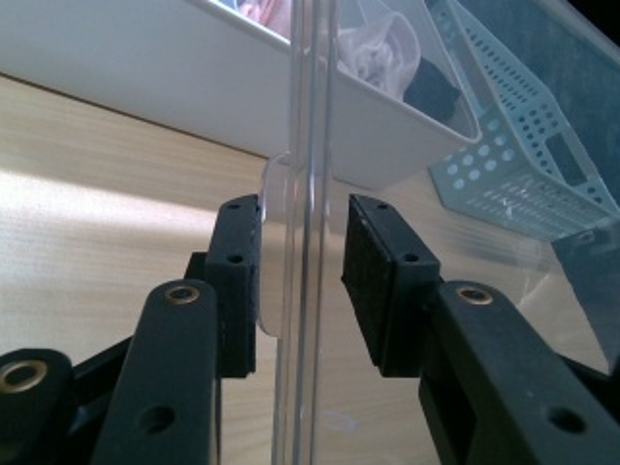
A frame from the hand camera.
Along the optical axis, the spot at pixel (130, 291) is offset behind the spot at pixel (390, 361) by 0.08 meters.
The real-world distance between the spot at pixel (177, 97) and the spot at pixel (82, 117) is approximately 0.04 meters.
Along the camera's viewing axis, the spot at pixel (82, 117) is 0.18 meters out.
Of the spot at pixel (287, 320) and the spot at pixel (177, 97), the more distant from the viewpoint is the spot at pixel (177, 97).
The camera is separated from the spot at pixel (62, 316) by 0.14 meters.
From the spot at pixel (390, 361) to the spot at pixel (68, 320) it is 0.12 meters.
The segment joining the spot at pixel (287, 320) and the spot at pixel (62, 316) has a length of 0.09 meters.
